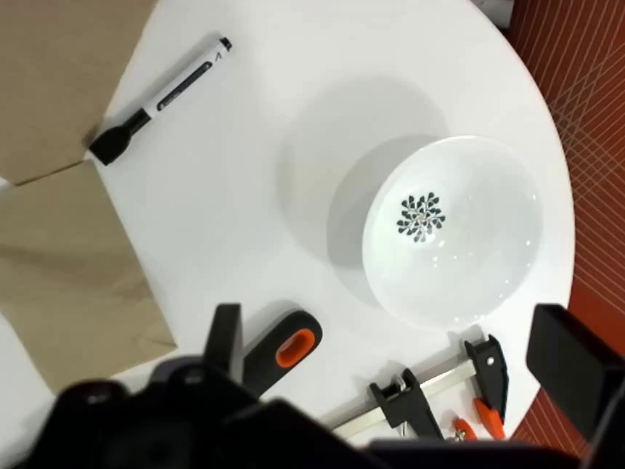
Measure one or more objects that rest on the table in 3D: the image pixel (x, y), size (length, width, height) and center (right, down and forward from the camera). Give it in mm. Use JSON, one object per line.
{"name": "white bowl", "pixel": [454, 229], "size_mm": [143, 135, 55], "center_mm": [104, 0, 433]}

